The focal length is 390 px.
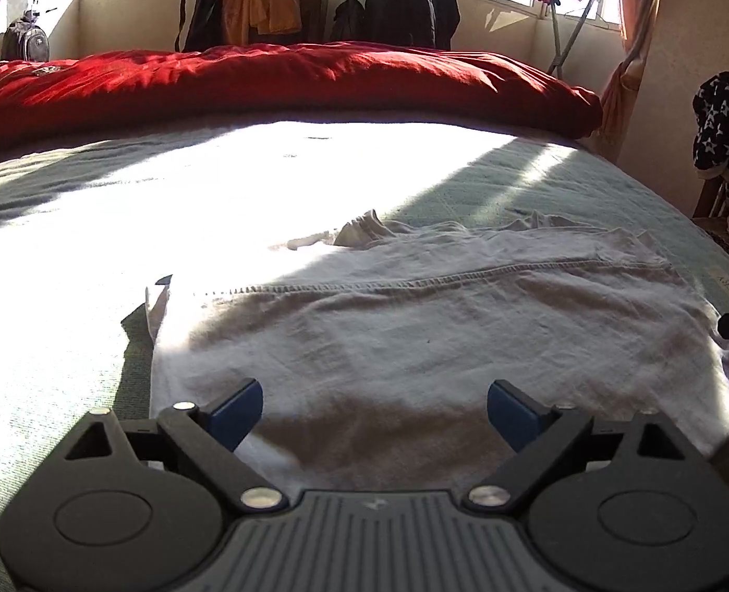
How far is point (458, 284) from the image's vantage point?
0.257m

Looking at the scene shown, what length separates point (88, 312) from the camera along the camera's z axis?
8.51 inches

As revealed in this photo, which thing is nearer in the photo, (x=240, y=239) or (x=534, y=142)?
(x=240, y=239)

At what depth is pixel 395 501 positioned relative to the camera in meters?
0.062

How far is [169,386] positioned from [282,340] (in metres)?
0.067

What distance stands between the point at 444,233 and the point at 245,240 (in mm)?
161

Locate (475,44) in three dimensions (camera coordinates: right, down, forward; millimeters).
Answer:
(748, -1726, 2188)

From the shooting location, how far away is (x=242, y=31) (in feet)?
4.611

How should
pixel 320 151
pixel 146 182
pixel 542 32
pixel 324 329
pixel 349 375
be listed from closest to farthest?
pixel 349 375
pixel 324 329
pixel 146 182
pixel 320 151
pixel 542 32

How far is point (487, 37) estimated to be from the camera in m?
2.169

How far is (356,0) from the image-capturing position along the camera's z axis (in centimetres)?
157.4

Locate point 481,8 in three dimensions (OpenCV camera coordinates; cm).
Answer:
(77.8, -196.2, 202.8)

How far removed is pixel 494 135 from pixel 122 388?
71.9cm

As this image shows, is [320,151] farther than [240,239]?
Yes

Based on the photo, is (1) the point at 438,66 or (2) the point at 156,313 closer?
(2) the point at 156,313

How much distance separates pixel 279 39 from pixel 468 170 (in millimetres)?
1510

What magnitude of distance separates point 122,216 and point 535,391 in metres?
0.373

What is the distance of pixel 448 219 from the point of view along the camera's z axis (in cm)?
35.3

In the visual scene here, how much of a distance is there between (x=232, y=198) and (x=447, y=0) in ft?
6.743

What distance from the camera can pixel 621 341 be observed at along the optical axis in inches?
8.93

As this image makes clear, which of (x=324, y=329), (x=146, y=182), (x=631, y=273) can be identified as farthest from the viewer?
(x=146, y=182)

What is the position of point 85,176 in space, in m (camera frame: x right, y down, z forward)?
(-0.367, -0.155, 0.397)

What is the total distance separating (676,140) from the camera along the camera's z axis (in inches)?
48.40
